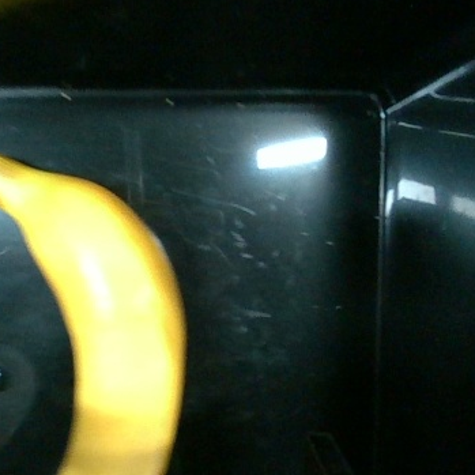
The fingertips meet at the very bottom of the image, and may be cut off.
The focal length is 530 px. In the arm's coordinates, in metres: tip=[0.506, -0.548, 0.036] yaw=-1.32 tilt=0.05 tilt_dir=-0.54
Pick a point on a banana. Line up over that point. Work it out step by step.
Banana: pixel (117, 325)
Spot straight below the gripper: (148, 462)
Gap right in the picture ≈ -0.008 m
Gap up in the picture ≈ 0.043 m
Picture right, in the arm's axes = (cos(yaw), sin(yaw)) = (cos(-1.32), sin(-1.32)) = (0.248, -0.969)
Picture up, in the arm's axes = (-sin(yaw), cos(yaw)) = (0.969, 0.248)
Move = gap right × picture right + gap up × picture up = -0.008 × (0.248, -0.969) + 0.043 × (0.969, 0.248) = (0.040, 0.018) m
Target = tip + move = (0.506, -0.548) + (0.040, 0.018) = (0.546, -0.530) m
Length of the move = √(0.040² + 0.018²) = 0.044 m
Lined up before the move (within 0.02 m)? 0.044 ≥ 0.02, so no
